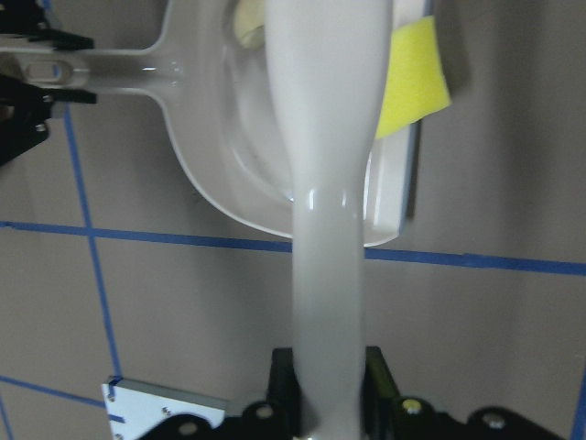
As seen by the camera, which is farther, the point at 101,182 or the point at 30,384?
the point at 30,384

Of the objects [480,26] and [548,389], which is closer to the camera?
[480,26]

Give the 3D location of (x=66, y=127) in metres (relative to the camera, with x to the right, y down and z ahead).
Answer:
(-0.227, -0.087, 0.412)

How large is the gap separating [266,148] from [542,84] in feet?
0.648

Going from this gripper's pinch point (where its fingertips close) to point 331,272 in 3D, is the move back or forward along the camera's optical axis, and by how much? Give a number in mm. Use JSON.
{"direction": "back", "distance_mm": 27}

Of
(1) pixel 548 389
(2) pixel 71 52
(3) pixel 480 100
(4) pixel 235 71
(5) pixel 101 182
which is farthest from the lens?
(5) pixel 101 182

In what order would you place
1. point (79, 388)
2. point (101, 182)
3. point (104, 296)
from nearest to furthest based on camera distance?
point (101, 182) < point (104, 296) < point (79, 388)

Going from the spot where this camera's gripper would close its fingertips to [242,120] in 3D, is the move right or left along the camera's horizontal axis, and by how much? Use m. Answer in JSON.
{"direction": "left", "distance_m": 0.055}

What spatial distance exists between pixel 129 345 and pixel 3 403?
0.942 feet

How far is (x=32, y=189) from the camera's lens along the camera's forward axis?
1.481ft

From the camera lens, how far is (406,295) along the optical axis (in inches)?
14.21

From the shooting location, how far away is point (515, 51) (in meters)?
0.282

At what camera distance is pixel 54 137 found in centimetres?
42.0

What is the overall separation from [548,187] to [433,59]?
127 mm

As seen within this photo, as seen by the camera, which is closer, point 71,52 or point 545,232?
point 71,52

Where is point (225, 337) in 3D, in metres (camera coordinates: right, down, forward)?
(-0.075, 0.124, 0.436)

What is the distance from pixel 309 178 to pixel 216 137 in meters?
0.207

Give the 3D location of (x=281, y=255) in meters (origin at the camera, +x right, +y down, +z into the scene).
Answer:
(-0.015, 0.035, 0.385)

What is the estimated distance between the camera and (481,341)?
0.354m

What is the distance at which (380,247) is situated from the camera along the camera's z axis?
13.95 inches

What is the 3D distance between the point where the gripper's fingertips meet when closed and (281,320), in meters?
0.253

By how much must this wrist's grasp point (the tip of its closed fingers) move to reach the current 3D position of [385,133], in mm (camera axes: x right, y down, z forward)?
(49, -117, 129)

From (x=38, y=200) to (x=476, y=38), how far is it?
17.55 inches

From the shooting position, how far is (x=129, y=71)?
0.941 feet

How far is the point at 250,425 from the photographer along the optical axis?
4.19 inches

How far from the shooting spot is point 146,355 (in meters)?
0.478

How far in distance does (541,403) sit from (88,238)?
0.459 metres
